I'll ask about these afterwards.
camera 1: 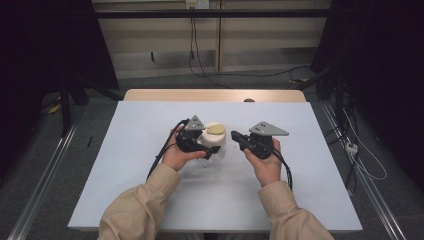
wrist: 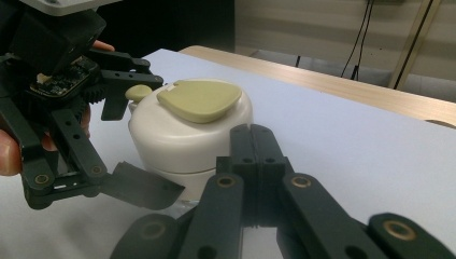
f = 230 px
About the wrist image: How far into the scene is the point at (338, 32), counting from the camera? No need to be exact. around 128 centimetres
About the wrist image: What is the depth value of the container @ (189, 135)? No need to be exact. around 12 centimetres
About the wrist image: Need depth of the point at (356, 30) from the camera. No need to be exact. around 123 centimetres
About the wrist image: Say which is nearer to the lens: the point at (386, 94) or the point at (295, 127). the point at (295, 127)
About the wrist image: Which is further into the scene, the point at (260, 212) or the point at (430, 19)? the point at (430, 19)
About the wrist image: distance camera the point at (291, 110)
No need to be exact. around 33 centimetres
